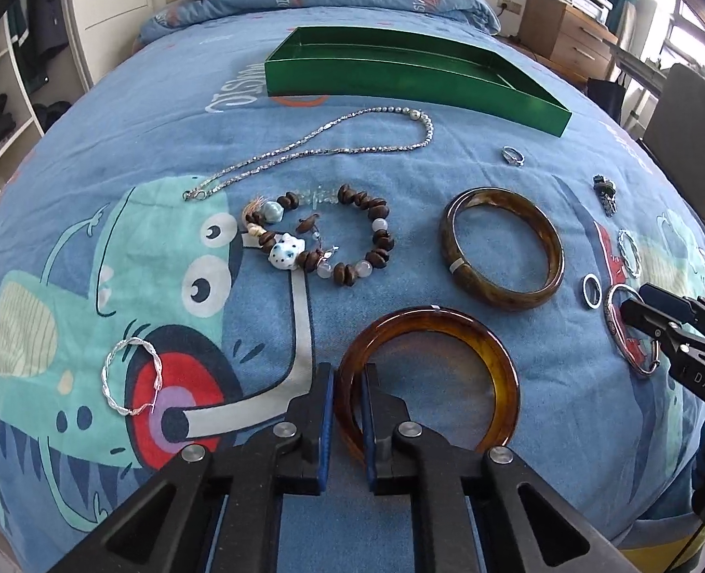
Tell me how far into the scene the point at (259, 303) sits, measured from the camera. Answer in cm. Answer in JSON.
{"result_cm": 12.8}
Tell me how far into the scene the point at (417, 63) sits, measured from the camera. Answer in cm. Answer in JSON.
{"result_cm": 29.5}
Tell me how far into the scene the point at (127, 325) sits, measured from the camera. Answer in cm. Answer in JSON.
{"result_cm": 11.9}
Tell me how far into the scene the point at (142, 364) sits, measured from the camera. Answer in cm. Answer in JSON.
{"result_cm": 11.1}
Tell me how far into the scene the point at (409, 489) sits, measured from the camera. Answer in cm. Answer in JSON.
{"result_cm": 6.4}
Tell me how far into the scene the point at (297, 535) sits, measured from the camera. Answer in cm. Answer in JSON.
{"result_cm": 8.3}
